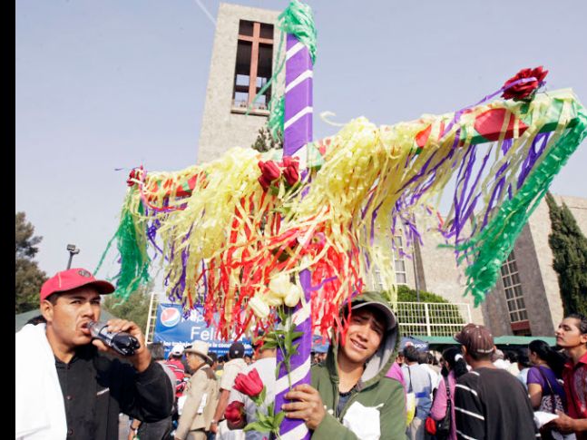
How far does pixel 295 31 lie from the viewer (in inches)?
79.8

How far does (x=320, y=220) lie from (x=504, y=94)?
0.88m

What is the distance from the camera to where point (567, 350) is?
3.17m

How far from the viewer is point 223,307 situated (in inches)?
82.8

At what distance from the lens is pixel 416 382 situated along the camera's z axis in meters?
5.33

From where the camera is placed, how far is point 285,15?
208cm

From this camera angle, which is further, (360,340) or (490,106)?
(360,340)

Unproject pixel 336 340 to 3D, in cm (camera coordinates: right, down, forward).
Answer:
(21, 60, 202)

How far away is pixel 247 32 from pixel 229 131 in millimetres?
6026

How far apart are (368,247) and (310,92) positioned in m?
0.80

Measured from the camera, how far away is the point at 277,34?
16.5 m

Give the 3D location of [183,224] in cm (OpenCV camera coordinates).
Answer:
(-56, 2, 210)

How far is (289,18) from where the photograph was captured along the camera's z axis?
6.72ft

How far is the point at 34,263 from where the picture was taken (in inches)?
1463

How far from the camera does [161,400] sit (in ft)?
6.56

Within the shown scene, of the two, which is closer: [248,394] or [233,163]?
[248,394]

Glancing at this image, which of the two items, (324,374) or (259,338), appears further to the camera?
(324,374)

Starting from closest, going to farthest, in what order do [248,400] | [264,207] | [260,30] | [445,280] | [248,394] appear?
[248,394] → [264,207] → [248,400] → [260,30] → [445,280]

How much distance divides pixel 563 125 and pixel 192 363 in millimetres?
4754

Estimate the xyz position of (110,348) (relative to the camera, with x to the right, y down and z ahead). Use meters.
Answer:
(-0.85, 0.60, 1.91)

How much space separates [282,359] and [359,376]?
0.59 metres

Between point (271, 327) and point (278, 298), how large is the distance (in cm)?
19

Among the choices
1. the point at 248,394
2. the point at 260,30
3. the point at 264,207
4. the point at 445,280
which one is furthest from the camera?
the point at 445,280
